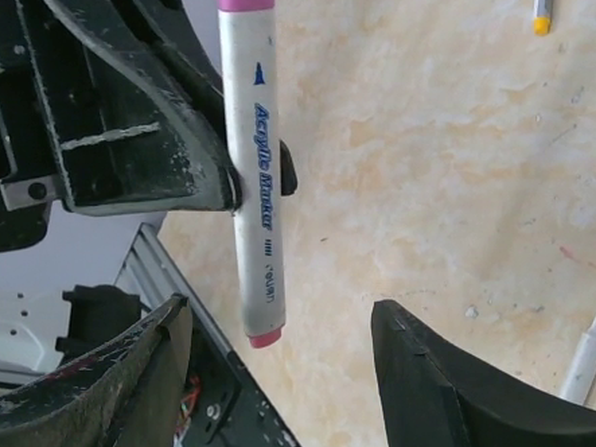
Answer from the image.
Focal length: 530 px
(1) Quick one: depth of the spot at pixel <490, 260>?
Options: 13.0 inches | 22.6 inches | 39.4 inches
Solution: 13.0 inches
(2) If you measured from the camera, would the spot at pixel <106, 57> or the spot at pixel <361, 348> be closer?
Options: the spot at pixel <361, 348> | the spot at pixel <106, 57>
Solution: the spot at pixel <106, 57>
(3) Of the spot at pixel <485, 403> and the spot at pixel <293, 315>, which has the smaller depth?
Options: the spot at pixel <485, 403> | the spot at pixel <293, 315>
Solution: the spot at pixel <485, 403>
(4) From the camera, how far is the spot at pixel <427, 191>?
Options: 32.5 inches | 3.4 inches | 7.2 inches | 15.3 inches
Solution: 15.3 inches
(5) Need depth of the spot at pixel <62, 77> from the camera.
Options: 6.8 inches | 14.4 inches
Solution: 6.8 inches
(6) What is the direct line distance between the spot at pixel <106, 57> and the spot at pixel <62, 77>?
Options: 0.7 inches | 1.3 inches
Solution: 1.3 inches
